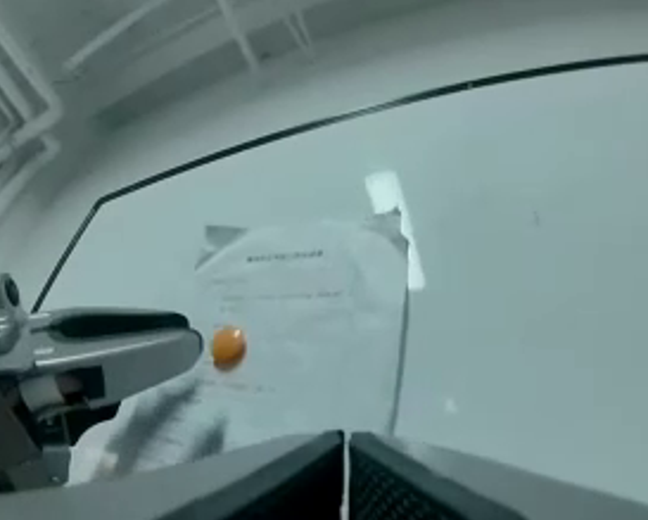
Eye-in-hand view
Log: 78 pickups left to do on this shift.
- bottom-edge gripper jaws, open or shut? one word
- Shut
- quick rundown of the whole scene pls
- A printed sheet of paper lies on a large pale, smooth surface with a dark edge, and a round orange object sits on the paper. A grey robot arm part reaches in from the left. White pipes or rails are visible in the upper left.
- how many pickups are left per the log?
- 78 pickups
- How much is the distance from the sheet at pixel 297,281 to pixel 105,414 in cm?
- I get 17.2 centimetres.
- How far is pixel 74,110 from where the picture was taken in cm?
- 208.9 centimetres or so.
- How far is the sheet at pixel 297,281 from me, looking through this camera in cm?
- 29.3 centimetres.
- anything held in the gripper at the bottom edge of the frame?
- No, I can't see anything held in it.
